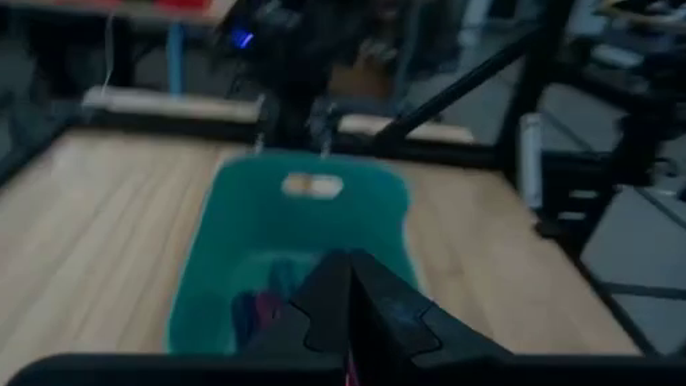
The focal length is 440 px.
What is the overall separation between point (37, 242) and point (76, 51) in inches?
104.05

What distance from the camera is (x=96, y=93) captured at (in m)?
0.804

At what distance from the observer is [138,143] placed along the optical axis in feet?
2.214

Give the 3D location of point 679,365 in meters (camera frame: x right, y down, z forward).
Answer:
(0.027, 0.014, 0.037)

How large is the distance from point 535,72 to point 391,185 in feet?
1.315

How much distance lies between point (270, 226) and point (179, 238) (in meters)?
0.117

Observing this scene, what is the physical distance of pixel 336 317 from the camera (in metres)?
0.070

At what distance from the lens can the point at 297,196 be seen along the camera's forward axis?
1.501 ft

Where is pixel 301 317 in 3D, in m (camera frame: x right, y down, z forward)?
(-0.007, 0.020, 0.069)

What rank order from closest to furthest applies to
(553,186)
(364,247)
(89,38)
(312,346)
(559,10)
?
(312,346), (364,247), (559,10), (553,186), (89,38)

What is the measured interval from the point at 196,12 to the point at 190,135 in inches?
61.55

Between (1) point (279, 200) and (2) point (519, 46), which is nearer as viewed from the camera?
(1) point (279, 200)

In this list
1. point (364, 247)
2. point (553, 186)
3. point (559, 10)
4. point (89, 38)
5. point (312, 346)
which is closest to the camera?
point (312, 346)

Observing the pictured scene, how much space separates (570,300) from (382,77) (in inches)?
80.13

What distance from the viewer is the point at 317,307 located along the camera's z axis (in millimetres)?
73

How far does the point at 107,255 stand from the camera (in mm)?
451

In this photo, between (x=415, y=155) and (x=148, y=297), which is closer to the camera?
(x=148, y=297)

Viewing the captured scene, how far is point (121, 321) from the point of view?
0.382 meters

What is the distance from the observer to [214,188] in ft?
1.285

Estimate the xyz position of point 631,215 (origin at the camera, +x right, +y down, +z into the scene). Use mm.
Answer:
(1679, 131, 2648)

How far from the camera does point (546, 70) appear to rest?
69.7 centimetres

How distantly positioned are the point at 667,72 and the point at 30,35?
3.016m

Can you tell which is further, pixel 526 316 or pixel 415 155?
pixel 415 155
